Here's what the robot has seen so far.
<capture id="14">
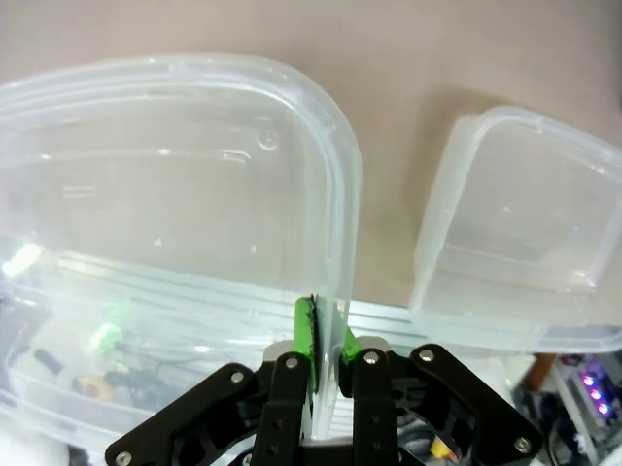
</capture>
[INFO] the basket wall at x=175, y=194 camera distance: 31.1 cm
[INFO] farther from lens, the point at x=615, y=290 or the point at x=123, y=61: the point at x=615, y=290
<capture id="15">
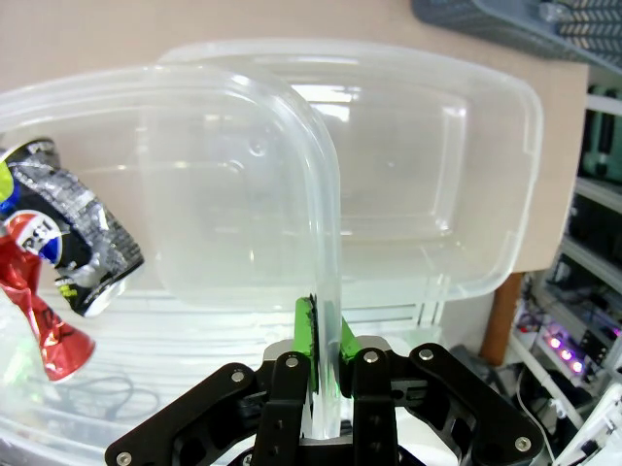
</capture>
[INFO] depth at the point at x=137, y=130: 29.6 cm
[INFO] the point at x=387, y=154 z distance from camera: 35.9 cm
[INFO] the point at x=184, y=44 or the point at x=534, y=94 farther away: the point at x=184, y=44
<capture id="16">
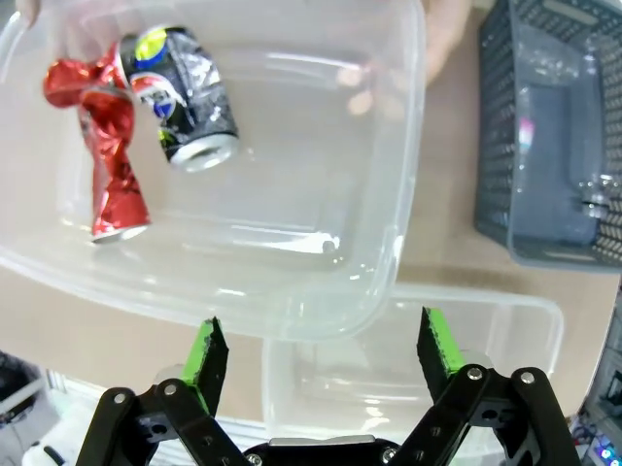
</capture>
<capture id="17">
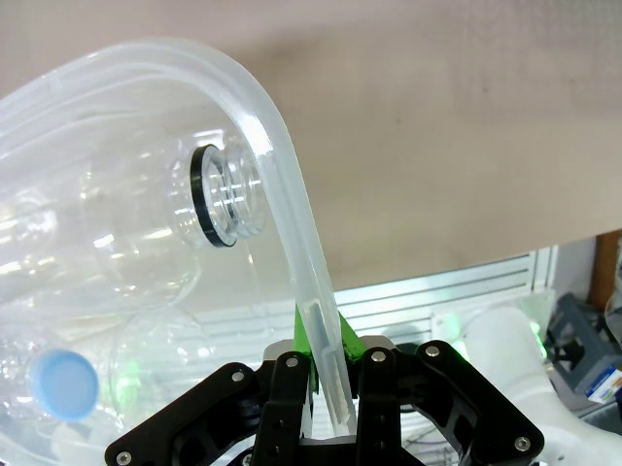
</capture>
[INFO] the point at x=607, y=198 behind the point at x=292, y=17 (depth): 5.1 cm
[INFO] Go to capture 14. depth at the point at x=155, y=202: 31.6 cm
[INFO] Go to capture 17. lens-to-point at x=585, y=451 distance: 28.5 cm
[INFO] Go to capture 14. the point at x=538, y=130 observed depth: 30.4 cm
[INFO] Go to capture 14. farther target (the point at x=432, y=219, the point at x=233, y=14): the point at x=432, y=219
